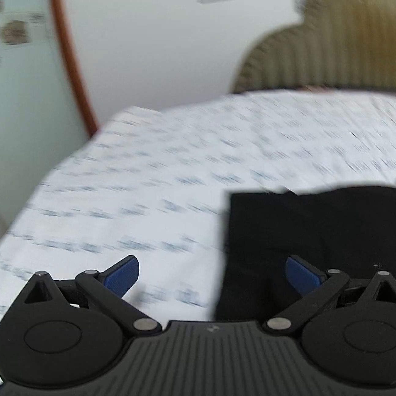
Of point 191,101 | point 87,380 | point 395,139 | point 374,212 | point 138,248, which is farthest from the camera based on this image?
point 191,101

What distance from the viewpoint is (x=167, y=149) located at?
47.8 centimetres

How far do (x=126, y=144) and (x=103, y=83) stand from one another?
0.720m

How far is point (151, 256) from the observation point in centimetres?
24.9

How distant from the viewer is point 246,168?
1.190 feet

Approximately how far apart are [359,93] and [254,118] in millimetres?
454

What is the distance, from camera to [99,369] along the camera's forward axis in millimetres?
41

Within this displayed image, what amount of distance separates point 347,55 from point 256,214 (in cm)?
112.3

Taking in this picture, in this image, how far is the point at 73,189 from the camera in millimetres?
407

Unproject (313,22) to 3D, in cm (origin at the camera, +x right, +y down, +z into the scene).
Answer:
(51.3, -82.6, 72.0)

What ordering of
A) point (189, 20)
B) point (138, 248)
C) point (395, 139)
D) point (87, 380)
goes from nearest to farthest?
point (87, 380)
point (138, 248)
point (395, 139)
point (189, 20)

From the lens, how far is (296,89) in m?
0.939

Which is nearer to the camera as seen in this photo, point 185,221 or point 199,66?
point 185,221

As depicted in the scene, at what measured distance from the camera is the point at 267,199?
25.7 centimetres

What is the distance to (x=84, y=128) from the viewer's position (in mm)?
1108

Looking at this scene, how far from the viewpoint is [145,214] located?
310 millimetres

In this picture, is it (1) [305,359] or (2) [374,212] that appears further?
(2) [374,212]

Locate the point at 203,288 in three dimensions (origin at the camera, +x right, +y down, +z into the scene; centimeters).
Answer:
(0.5, 8.6, 20.7)

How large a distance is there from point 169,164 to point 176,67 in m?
0.777

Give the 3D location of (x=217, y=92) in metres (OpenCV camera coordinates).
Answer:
(0.087, -0.508, 1.022)

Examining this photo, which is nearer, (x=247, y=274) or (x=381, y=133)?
(x=247, y=274)

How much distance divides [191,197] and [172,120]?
1.233ft

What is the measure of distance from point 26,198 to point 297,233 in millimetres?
910
